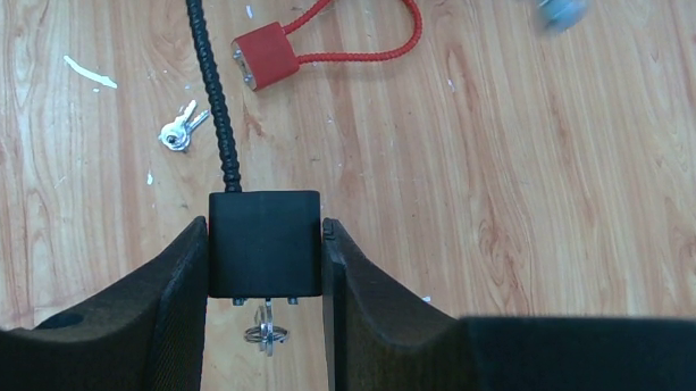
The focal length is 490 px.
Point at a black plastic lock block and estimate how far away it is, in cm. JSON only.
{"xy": [265, 222], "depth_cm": 13.5}
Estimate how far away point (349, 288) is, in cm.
9.2
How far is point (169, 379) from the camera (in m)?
0.090
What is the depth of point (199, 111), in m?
0.302
